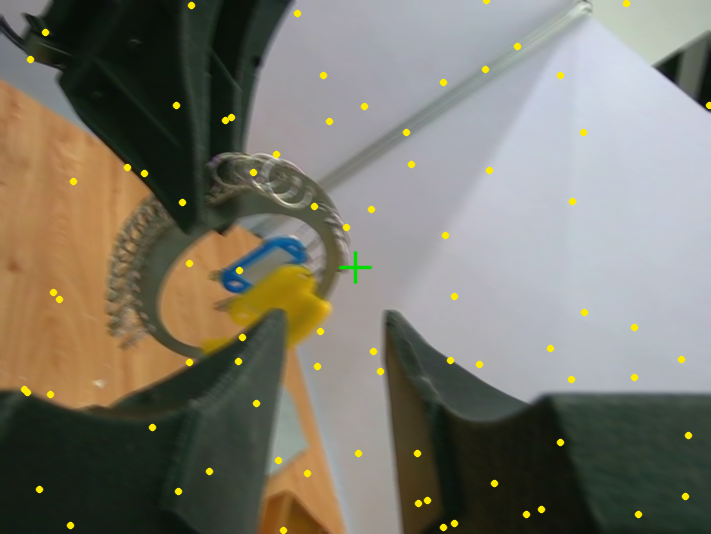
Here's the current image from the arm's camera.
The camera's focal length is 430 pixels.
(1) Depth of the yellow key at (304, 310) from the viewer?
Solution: As far as I can tell, the yellow key at (304, 310) is 7.5 inches from the camera.
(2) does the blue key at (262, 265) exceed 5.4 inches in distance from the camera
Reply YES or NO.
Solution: YES
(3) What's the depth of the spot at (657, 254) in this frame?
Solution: Along the camera's viewing axis, the spot at (657, 254) is 28.5 inches out.
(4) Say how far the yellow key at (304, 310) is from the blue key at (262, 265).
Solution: Measured in 3D, the distance from the yellow key at (304, 310) to the blue key at (262, 265) is 1.1 inches.
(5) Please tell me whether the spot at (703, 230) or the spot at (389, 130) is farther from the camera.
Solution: Comparing the spot at (703, 230) with the spot at (389, 130), the object at greater depth is the spot at (389, 130).
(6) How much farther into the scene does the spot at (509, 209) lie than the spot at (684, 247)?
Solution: Compared with the spot at (684, 247), the spot at (509, 209) is farther from the lens by 7.0 inches.
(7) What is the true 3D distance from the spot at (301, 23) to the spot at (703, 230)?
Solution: distance from the spot at (301, 23) to the spot at (703, 230) is roughly 30.9 inches
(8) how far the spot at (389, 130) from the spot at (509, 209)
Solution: The estimated distance from the spot at (509, 209) to the spot at (389, 130) is 14.6 inches.
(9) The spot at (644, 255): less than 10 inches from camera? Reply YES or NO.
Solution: NO
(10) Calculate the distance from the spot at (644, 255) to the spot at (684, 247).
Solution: The real-world distance between the spot at (644, 255) and the spot at (684, 247) is approximately 2.2 inches.
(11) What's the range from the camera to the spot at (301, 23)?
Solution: The camera sees the spot at (301, 23) at a depth of 31.6 inches.
